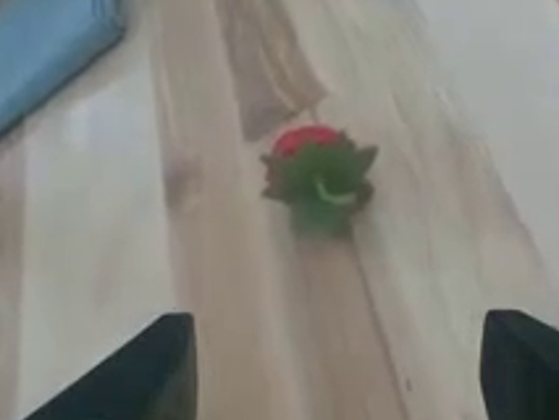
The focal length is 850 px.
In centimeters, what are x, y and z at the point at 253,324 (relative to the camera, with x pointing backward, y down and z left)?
(-30.4, 4.0, 1.0)

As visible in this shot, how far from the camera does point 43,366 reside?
1.174ft

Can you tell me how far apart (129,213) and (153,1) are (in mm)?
144

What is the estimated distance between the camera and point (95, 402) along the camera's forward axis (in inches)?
3.08

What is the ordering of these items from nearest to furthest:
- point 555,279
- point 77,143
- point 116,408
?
point 116,408, point 555,279, point 77,143

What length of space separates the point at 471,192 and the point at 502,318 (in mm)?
180

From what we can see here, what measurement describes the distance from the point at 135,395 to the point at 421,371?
0.618 feet

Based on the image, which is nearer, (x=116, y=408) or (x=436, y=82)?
(x=116, y=408)

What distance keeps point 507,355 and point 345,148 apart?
196 mm

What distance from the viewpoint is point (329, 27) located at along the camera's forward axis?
0.36 m

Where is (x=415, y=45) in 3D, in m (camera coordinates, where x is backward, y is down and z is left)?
(-0.327, -0.063, -0.052)

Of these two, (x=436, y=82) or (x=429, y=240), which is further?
(x=436, y=82)

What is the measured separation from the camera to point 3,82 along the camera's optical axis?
489 millimetres

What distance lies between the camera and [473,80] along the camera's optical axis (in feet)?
0.99

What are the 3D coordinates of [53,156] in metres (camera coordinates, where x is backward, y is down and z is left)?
(-0.440, -0.028, 0.118)

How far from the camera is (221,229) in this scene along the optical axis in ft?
1.11

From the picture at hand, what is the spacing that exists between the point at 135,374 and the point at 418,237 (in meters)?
0.20

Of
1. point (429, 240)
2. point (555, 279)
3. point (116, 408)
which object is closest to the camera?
point (116, 408)

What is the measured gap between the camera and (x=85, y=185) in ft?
1.34

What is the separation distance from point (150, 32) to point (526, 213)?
252 millimetres

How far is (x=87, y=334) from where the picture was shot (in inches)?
13.82

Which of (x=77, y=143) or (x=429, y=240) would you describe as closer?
(x=429, y=240)

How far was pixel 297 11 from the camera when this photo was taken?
382 millimetres
